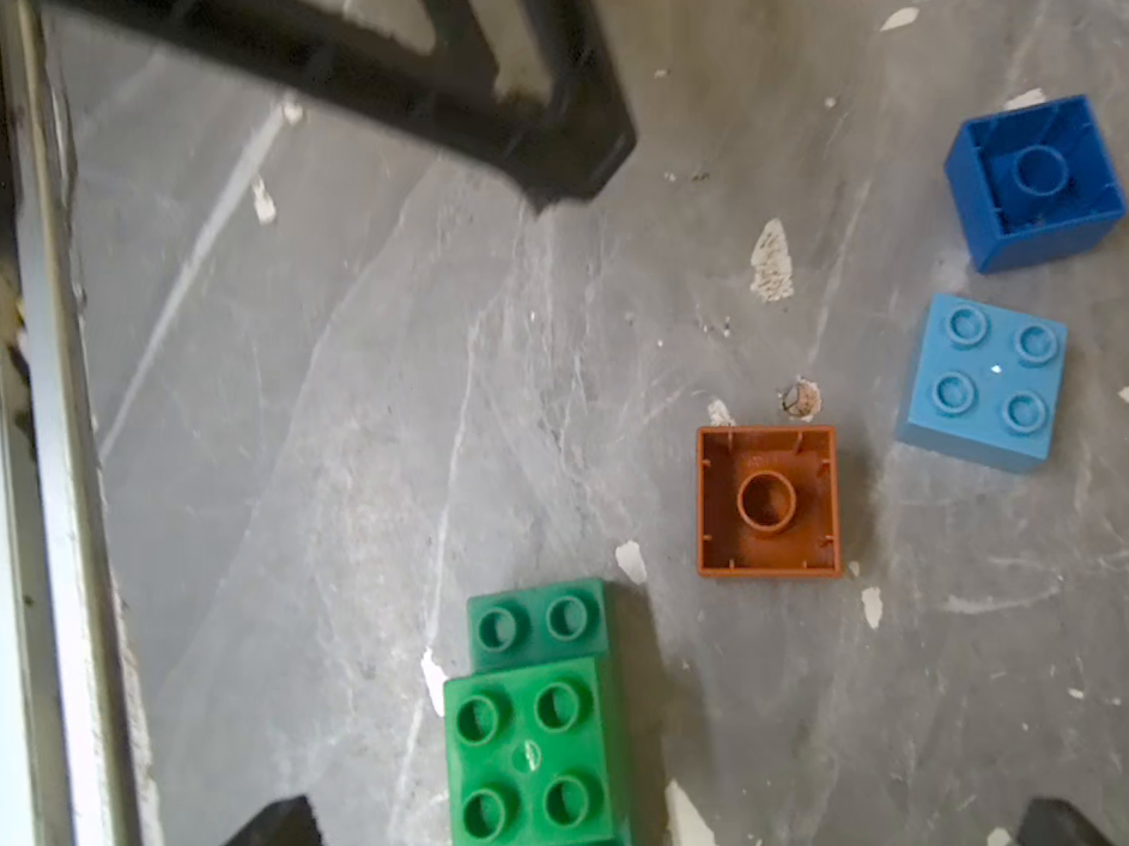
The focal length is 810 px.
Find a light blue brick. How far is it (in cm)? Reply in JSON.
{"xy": [988, 372], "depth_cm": 19.0}
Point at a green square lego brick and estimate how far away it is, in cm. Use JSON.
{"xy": [524, 627], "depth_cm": 18.3}
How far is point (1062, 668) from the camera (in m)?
0.19
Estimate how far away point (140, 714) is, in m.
0.20
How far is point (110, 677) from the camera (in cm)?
20.5
